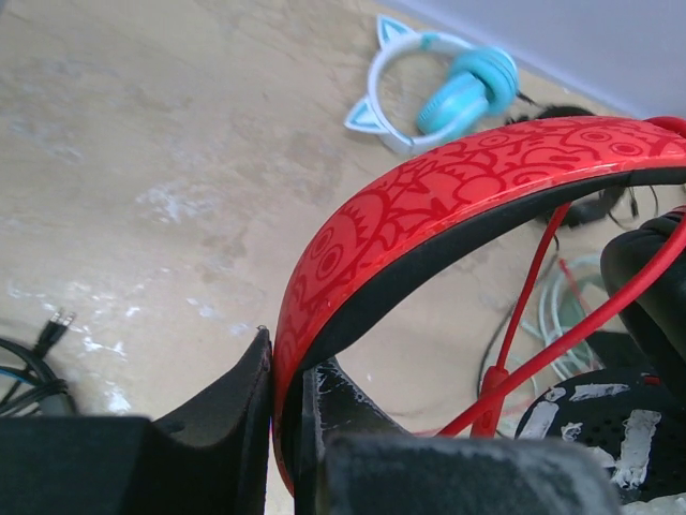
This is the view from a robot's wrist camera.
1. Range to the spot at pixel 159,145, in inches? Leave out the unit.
19.2
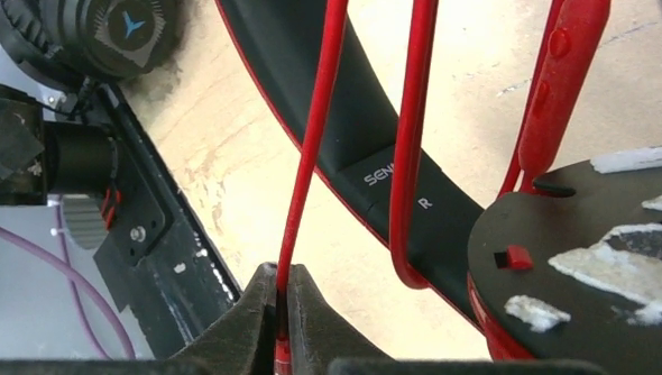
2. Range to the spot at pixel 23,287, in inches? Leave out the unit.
21.2
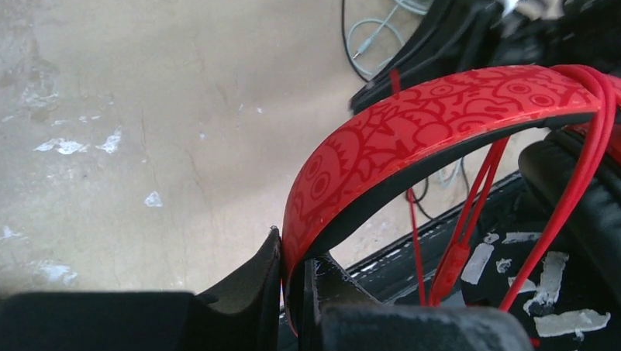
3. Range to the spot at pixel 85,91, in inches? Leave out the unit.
12.9
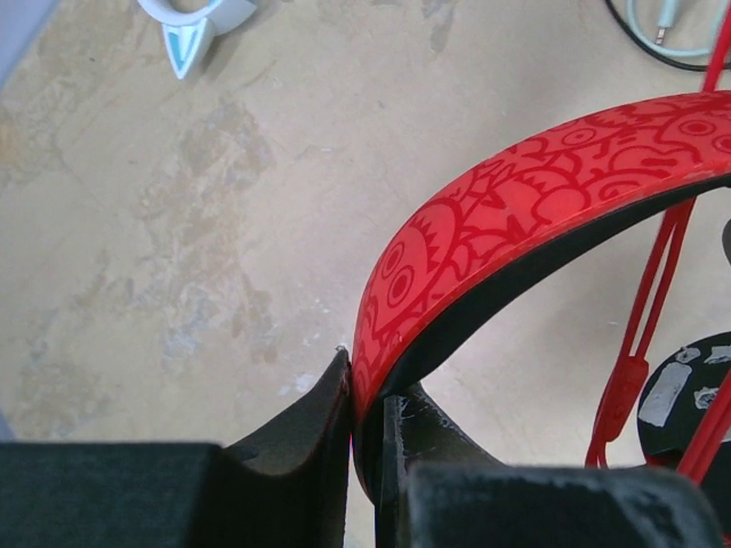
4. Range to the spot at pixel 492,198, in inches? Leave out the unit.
3.8
